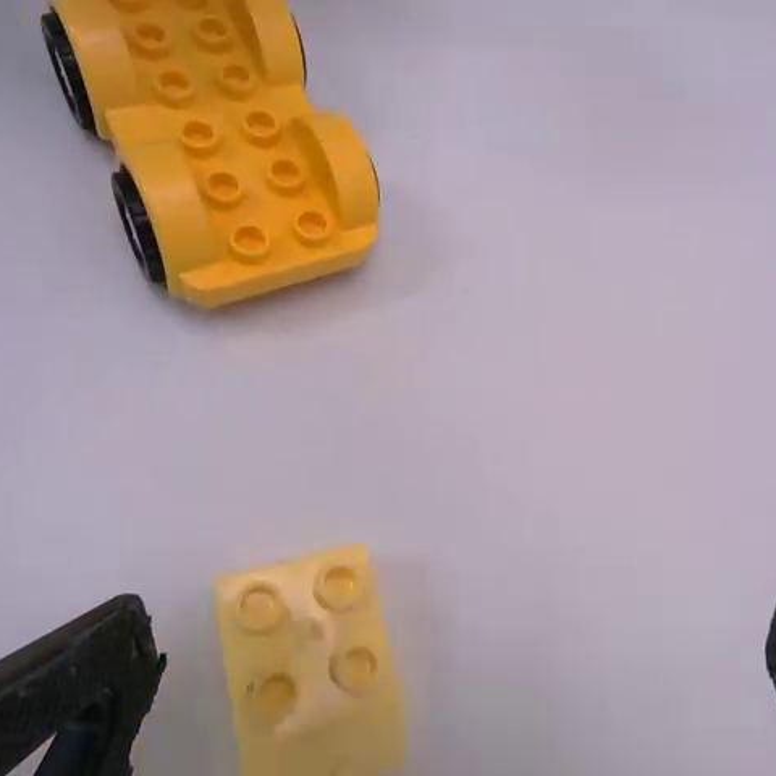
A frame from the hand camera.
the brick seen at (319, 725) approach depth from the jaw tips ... 0.4in
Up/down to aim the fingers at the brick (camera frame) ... down
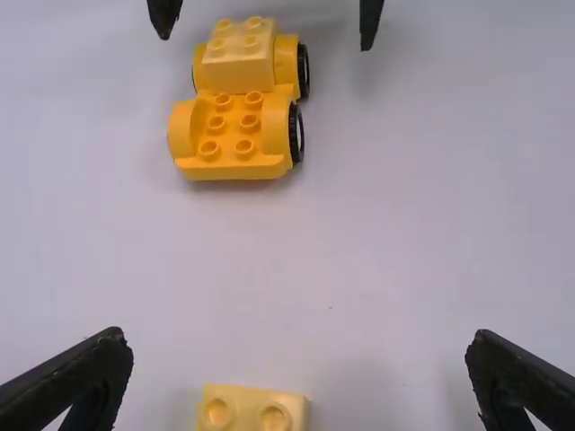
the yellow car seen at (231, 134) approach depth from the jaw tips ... 3.7in
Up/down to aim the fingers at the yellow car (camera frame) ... up
